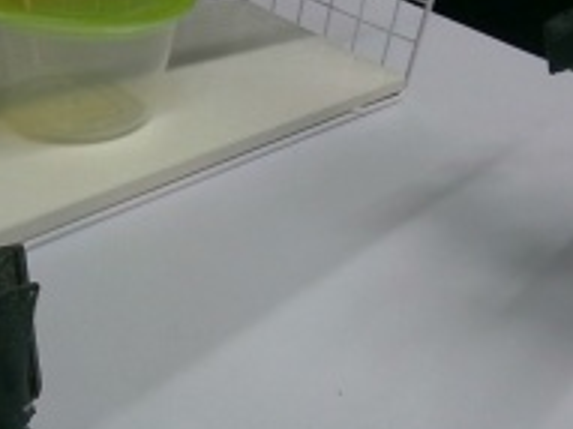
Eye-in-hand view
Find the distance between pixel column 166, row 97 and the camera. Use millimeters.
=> Its depth is about 353mm.
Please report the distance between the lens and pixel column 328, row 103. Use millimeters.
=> Somewhere near 385mm.
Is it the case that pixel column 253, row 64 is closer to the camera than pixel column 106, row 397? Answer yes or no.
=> no
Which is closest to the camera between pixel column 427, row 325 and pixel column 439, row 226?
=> The nearer one is pixel column 427, row 325.
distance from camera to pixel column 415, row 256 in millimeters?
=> I'd estimate 300mm.
